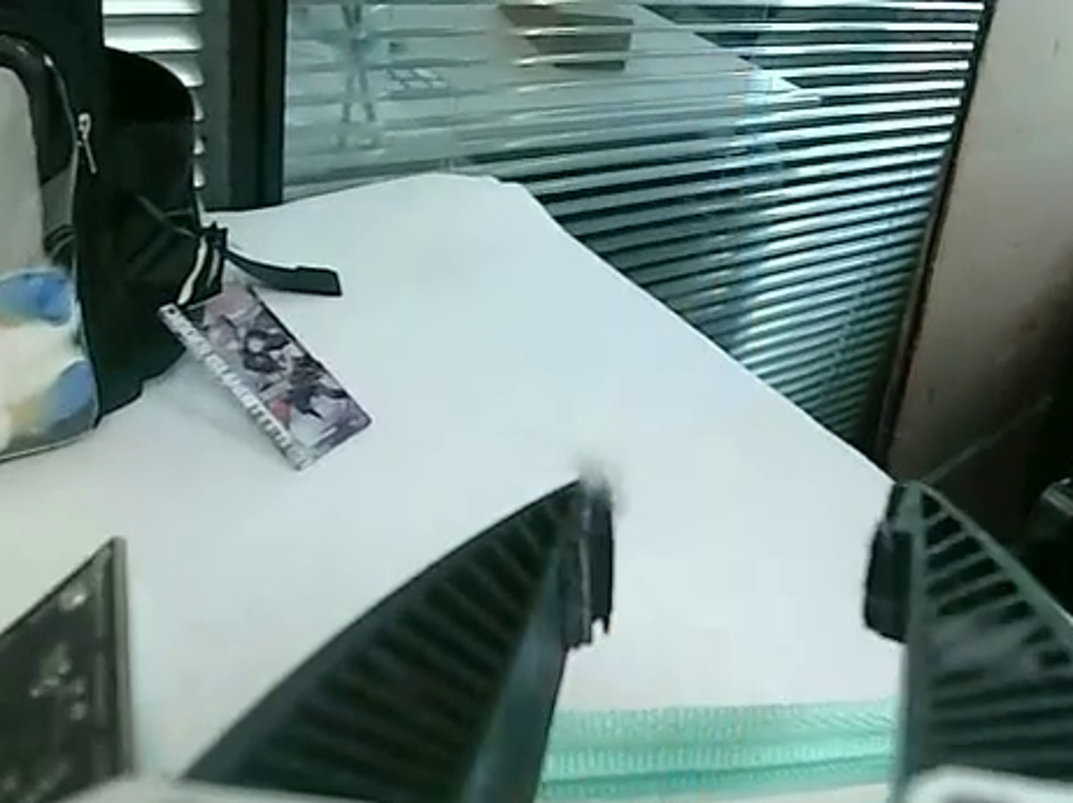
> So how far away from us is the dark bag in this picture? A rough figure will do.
It's about 40 cm away.
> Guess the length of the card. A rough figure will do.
9 cm end to end.
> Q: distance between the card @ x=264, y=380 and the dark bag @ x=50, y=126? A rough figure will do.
Close to 14 cm.
